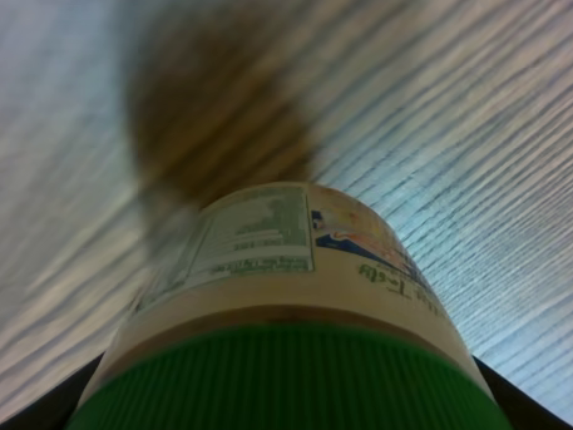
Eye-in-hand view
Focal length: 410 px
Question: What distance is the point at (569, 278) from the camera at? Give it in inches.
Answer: 7.0

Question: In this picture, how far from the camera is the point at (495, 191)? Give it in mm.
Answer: 152

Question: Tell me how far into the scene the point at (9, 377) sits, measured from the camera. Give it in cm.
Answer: 17.1

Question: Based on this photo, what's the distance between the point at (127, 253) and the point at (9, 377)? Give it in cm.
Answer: 8.2

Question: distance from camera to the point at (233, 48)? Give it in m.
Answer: 0.120

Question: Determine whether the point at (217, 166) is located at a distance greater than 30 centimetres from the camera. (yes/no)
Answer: no

